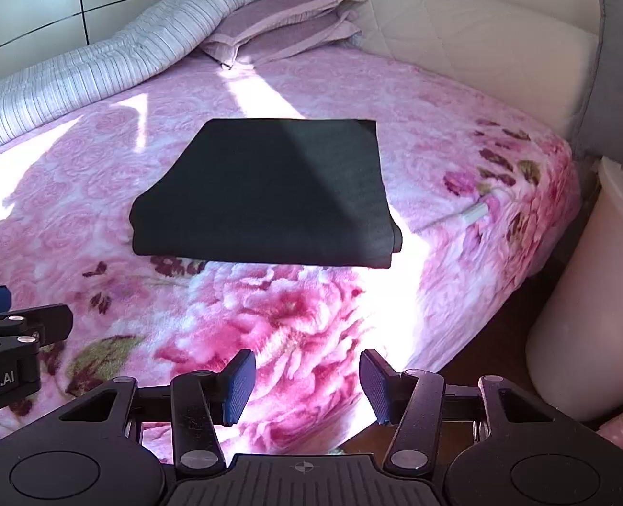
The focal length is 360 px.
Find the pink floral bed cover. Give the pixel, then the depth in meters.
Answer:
[286, 322], 0.290 meters

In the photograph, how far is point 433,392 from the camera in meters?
0.082

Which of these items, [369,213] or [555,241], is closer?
[369,213]

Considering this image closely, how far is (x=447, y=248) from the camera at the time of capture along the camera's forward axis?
15.20 inches

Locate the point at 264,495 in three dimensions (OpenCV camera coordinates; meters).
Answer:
(-0.007, 0.038, 0.047)

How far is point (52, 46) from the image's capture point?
4.729 feet

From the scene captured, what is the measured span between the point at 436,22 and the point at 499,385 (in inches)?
38.46

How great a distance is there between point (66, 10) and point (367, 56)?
1847mm

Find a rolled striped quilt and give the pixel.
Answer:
(80, 69)

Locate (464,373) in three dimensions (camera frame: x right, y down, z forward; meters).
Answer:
(0.379, 0.292, 0.797)

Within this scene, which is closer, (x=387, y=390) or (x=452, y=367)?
(x=387, y=390)

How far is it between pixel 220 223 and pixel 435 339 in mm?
345

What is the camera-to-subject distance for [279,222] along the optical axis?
0.328 metres

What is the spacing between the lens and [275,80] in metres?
0.769

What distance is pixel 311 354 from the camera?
1.048ft

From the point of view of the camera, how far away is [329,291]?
313 mm

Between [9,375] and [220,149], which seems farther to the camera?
[220,149]

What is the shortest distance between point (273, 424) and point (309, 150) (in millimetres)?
294

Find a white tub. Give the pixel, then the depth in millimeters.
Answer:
(611, 303), 491 millimeters

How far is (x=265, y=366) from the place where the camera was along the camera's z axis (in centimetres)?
28.4

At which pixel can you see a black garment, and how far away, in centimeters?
(271,193), 35.1 centimeters
